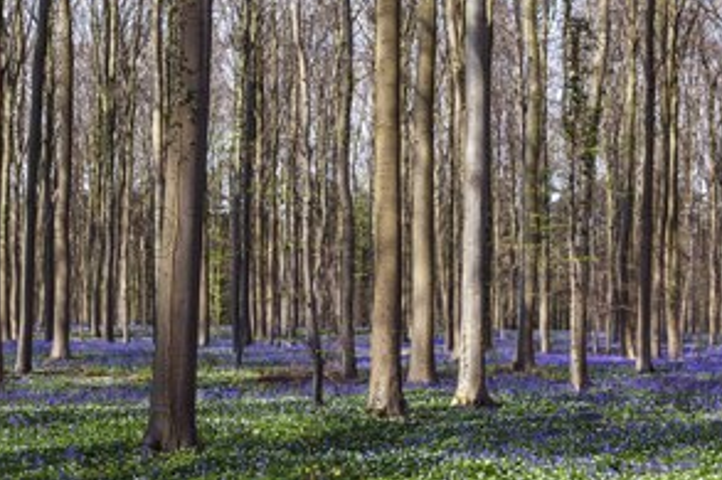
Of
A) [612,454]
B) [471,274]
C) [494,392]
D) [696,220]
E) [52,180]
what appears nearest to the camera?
[612,454]

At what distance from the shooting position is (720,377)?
25411 millimetres

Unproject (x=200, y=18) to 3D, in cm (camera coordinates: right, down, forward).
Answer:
(-204, -279, 1129)

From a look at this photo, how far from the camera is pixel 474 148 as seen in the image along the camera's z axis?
17412 mm

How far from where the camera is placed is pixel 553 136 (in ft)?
194

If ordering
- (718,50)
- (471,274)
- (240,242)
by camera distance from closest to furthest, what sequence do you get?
(471,274) < (240,242) < (718,50)

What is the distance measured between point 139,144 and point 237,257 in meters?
47.6

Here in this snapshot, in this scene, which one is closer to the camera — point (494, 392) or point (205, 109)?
point (205, 109)

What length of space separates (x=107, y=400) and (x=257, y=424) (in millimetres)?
4897

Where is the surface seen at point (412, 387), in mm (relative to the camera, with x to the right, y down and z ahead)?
(1178, 3451, 20710)

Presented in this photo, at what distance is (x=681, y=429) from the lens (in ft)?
45.1

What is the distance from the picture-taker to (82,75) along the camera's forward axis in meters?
59.6

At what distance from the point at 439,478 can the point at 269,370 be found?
54.9ft

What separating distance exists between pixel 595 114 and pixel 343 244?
663cm

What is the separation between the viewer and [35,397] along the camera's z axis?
1750 cm

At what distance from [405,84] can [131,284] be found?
37.9 metres

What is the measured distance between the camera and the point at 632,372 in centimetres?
2712

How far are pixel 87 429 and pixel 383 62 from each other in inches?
310

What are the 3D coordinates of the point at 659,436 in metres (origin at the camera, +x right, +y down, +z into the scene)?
(4.22, 2.83, 12.98)

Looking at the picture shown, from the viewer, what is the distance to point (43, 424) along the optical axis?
1361 cm

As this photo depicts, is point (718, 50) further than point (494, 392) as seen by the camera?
Yes

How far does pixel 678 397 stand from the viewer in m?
19.1
